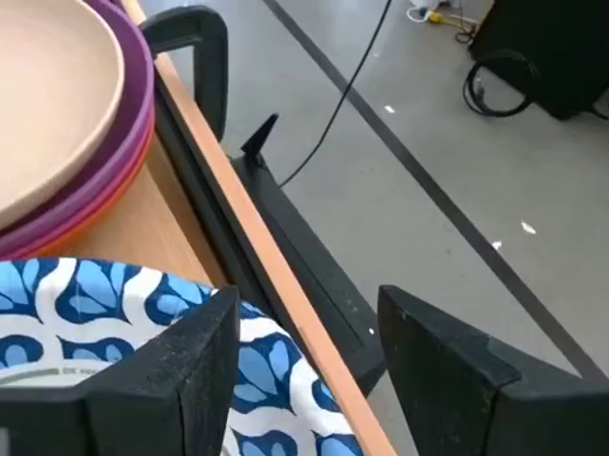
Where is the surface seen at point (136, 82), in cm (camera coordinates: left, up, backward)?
(8.2, 7.1, -19.4)

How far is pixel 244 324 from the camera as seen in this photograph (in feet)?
0.421

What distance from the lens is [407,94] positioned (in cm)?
185.6

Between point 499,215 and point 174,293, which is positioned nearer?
point 174,293

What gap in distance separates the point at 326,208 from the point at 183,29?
3.526ft

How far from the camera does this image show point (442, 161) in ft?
5.351

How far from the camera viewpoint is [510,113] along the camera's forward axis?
1820 mm

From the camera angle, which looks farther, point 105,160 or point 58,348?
point 105,160

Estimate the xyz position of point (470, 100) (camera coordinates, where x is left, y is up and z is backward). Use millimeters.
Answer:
(-741, 574, -1899)

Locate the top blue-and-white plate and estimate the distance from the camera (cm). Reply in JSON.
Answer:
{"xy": [62, 316], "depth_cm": 12.6}

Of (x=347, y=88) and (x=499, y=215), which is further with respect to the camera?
(x=347, y=88)

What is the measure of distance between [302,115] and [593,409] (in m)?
1.669

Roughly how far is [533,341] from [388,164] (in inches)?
29.68

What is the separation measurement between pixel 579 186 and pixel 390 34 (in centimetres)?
114.0

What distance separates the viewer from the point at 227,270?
0.243 meters

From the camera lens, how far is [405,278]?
4.222 feet

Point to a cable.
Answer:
(334, 114)

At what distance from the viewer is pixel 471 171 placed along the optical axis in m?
1.629

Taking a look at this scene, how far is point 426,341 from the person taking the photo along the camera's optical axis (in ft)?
0.265
